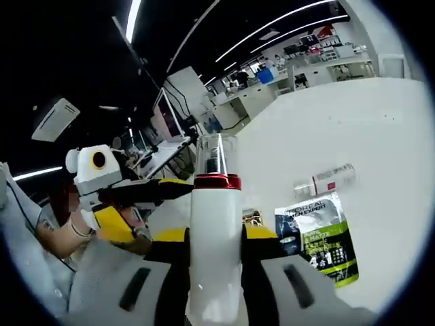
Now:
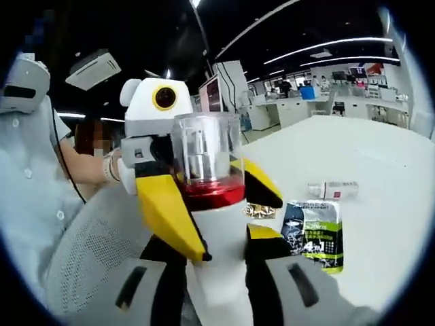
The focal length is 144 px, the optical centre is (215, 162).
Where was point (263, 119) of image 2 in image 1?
[230, 115]
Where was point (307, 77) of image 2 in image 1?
[261, 61]
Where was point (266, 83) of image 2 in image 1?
[223, 80]
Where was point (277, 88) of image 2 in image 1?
[235, 81]
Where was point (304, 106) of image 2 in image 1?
[266, 91]
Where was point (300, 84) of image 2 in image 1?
[257, 70]
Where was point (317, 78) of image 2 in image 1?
[271, 59]
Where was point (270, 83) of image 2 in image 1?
[227, 79]
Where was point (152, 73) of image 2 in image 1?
[108, 107]
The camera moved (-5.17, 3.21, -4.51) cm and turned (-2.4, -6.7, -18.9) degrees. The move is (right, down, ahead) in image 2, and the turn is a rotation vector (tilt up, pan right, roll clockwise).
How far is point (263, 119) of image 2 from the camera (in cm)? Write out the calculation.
Same point in image 1: (230, 115)
Lens distortion: small
Without the rotation = (230, 115) rotated by (2.4, 6.7, 18.9) degrees = (264, 118)
Disparity in x = 264 - 263 = 1 px, too small to triangulate
Depth by eye: about 346.6 cm
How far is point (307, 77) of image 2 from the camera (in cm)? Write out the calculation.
Same point in image 1: (261, 61)
Lens distortion: too large to triangulate
Depth by eye: about 371.8 cm
